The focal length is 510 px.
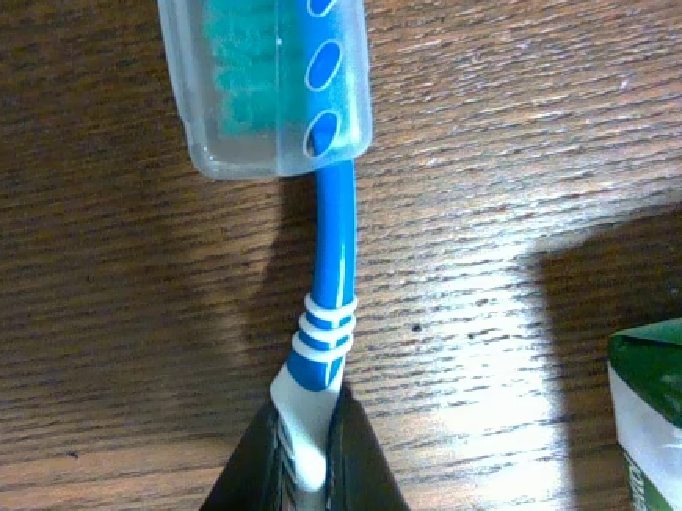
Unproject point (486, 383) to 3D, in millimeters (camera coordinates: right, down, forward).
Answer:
(27, 24, 99)

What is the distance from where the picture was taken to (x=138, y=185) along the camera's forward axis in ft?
0.253

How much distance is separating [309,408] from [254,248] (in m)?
0.029

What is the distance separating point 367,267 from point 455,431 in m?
0.040

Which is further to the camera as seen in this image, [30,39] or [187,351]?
[187,351]

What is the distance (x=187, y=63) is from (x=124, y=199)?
0.024m

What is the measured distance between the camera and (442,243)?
8.7cm

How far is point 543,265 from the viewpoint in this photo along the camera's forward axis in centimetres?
9.1

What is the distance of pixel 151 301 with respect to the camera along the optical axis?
85 millimetres

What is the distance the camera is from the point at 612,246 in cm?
9.1

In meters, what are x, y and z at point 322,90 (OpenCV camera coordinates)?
(-0.003, -0.022, 0.068)

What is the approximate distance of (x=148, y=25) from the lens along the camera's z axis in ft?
0.227

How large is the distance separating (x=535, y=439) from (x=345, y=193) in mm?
65

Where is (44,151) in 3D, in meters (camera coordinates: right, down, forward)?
(-0.046, -0.016, 0.073)

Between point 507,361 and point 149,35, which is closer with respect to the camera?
point 149,35

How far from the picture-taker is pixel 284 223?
82mm

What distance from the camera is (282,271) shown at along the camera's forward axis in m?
0.086

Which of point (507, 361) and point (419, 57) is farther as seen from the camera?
point (507, 361)

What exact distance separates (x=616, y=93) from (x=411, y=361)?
54 mm

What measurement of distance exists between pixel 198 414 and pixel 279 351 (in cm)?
2.1

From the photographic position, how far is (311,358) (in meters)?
0.085
